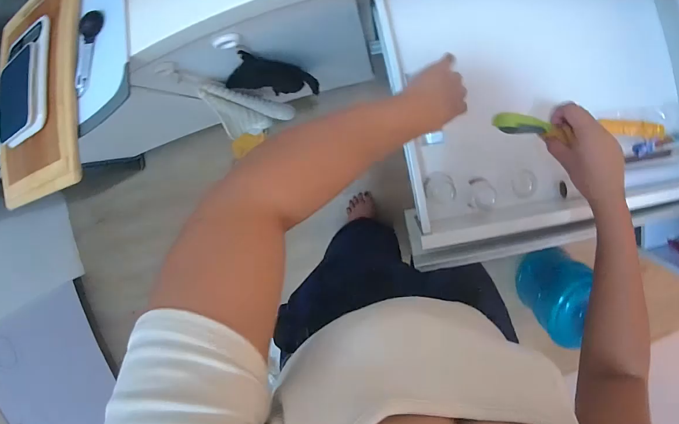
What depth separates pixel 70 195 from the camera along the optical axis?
124.5 cm

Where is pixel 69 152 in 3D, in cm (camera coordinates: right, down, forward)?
(-37.8, -8.9, 38.9)

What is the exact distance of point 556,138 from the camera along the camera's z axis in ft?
1.13

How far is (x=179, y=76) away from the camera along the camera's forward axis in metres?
0.54

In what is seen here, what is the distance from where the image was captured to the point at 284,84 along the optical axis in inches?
27.86

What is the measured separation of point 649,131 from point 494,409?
54.0 centimetres

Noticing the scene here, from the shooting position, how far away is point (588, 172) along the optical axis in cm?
29.7

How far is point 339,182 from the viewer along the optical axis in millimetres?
308

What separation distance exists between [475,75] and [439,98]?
0.15 metres

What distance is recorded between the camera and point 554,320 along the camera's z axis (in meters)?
0.88

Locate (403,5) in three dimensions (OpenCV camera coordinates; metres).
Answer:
(0.088, -0.308, 0.462)

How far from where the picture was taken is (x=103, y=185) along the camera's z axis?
1.28m

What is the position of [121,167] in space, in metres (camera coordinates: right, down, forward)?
(-0.911, -0.197, 1.288)

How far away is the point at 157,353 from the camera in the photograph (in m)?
0.15
